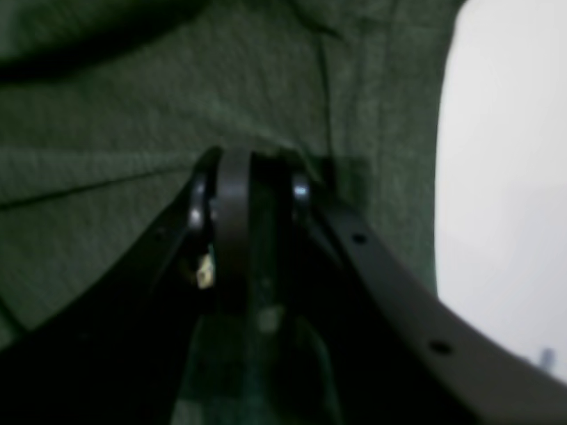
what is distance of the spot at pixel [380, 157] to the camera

Approximately 117 mm

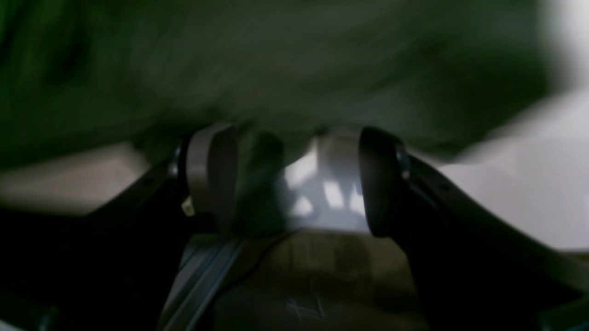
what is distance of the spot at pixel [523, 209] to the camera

Approximately 170 mm

